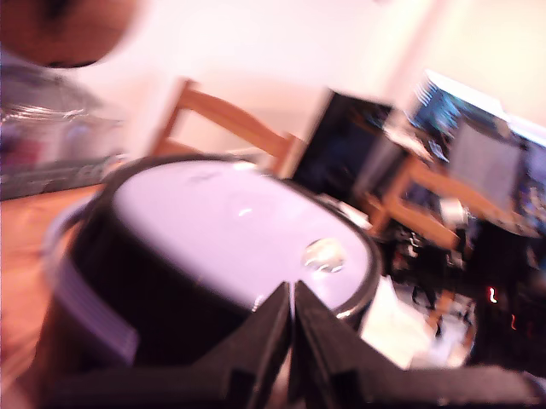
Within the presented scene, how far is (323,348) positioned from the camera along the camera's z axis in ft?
0.284

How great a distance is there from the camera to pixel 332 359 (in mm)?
82

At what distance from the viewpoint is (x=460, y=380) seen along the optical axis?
0.054 metres

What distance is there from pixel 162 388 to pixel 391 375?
33 millimetres

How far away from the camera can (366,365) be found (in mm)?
79

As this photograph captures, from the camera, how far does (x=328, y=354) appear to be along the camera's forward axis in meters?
0.084

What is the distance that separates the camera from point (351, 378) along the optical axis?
5.9cm

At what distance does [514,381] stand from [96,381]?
0.059 meters

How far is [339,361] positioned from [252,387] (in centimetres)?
2.0

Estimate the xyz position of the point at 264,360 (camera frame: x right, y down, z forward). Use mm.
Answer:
(-3, 34, 83)

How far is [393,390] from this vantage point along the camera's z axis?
53 millimetres

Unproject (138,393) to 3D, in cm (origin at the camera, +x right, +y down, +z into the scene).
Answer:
(-1.9, 2.7, 5.5)

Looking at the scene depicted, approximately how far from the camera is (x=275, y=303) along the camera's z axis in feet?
0.364

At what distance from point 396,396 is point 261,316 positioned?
0.055 meters
